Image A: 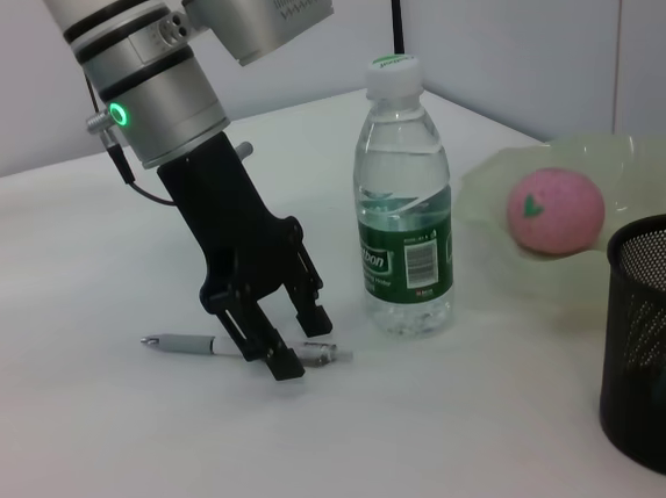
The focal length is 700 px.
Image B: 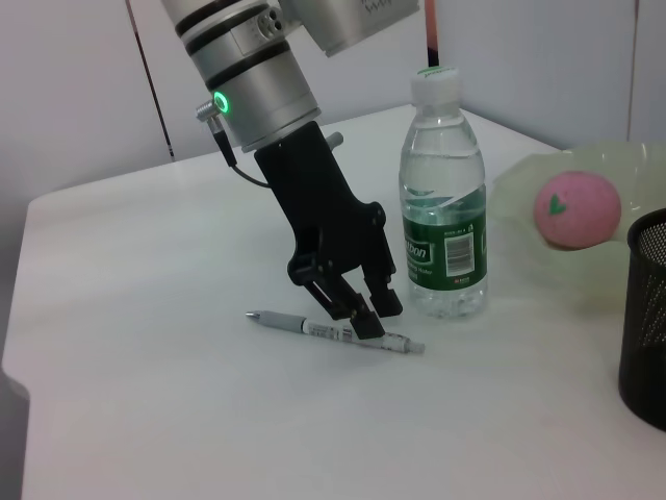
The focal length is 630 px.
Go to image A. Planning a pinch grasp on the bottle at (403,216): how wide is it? about 5.9 cm
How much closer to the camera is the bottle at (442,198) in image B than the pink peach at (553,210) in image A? 8.4 cm
